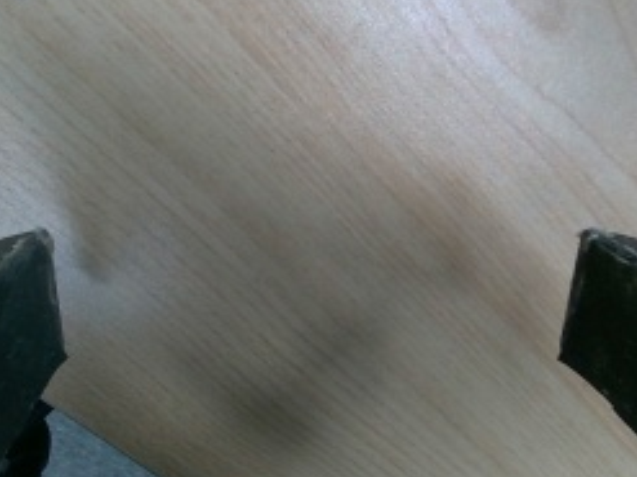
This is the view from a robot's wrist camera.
Tell me how far it is between the point at 612,467 and the point at 287,295. Answer in cm.
8.9

From where this photo was taken, how far away is the point at 553,310 in cm?
11.9

Guess how far the point at 287,295 is from the lens. Answer in cm.
11.0

What distance separates the point at 310,99 from the camera in cm?
9.9

what depth is the point at 612,467 at
Answer in cm.
13.5

Can you measure the point at 491,42 to the point at 352,393 in cm?
7.4

